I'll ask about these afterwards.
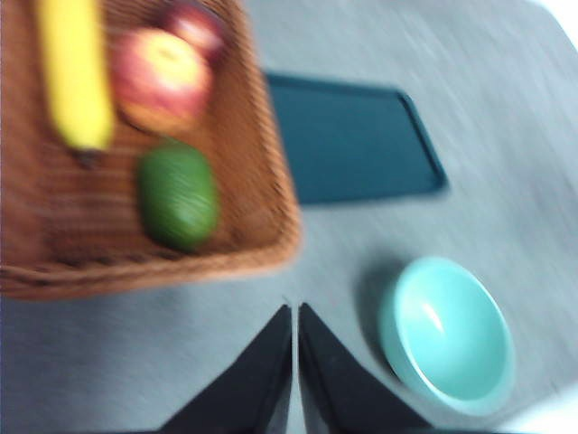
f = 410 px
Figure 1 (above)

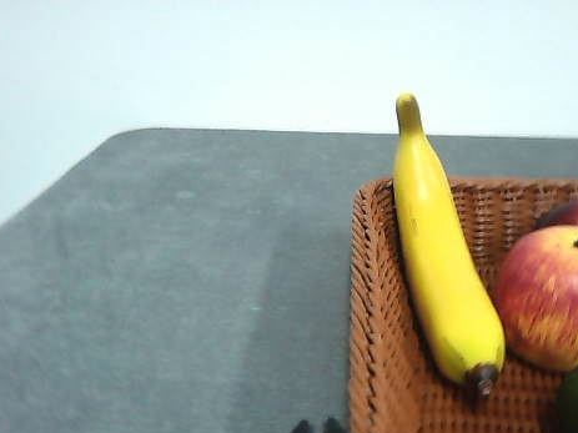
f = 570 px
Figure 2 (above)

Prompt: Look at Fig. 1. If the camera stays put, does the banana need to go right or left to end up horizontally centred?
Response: right

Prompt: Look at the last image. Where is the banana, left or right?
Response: right

